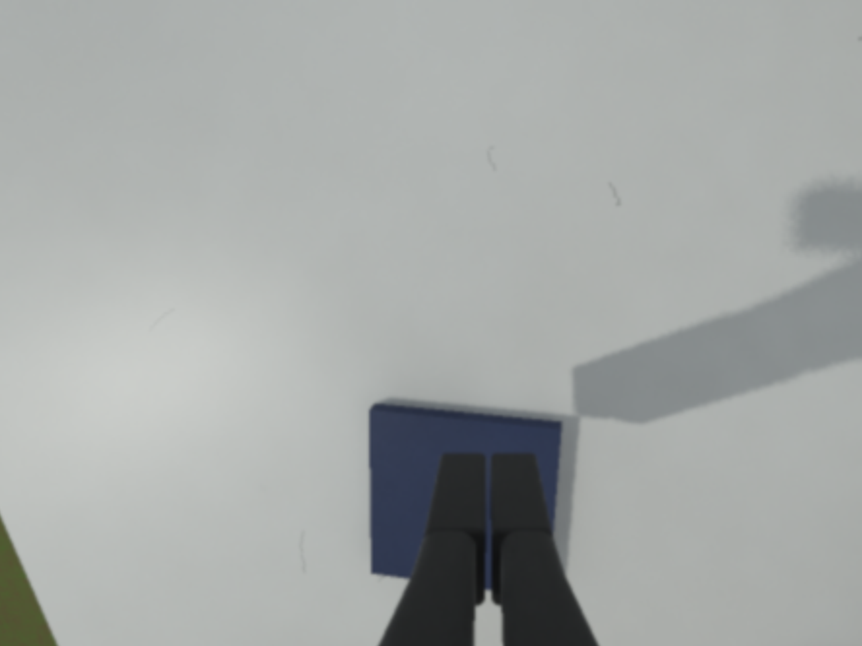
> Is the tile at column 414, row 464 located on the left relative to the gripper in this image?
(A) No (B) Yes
(B)
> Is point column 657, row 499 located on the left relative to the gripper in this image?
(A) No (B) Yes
(A)
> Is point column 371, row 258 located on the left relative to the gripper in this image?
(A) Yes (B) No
(A)
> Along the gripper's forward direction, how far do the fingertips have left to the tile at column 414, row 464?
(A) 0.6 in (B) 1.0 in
(B)
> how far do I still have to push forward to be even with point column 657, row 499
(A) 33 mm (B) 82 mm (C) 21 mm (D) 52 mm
(C)
